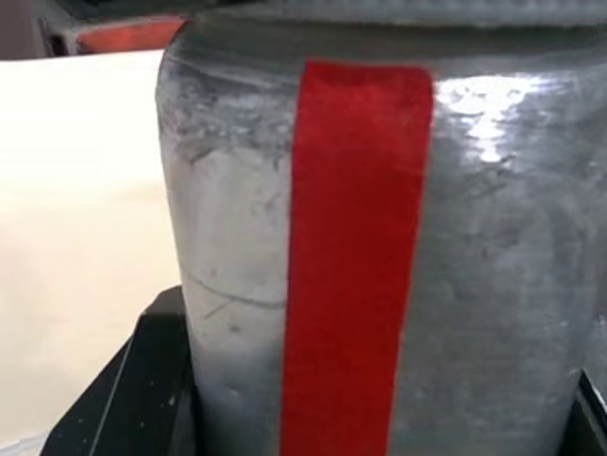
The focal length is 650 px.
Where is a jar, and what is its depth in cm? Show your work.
Position in the image: (391, 351)
Edge pixels: (172, 205), (592, 302)
Span in pixels = √((592 − 172)² + (302 − 205)²) = 431 px
True span ≈ 4.0 cm
Depth = focal length × true span / span in pixels = 650 × 4.0 / 431 = 6.0 cm
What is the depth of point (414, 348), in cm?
5.6
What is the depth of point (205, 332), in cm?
6.3
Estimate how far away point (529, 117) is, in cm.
5.4
